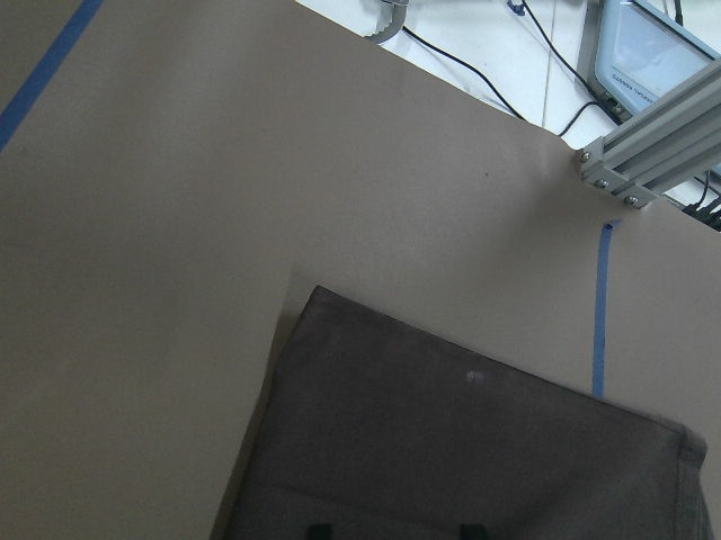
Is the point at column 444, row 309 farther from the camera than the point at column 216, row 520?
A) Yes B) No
A
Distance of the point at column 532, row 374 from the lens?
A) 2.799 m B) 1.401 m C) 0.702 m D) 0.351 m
D
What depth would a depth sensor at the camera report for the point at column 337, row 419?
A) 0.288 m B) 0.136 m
A
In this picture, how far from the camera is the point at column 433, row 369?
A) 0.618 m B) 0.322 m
B
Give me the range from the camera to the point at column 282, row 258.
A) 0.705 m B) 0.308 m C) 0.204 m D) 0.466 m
B
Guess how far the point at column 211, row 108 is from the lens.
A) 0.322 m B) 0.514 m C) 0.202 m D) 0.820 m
A
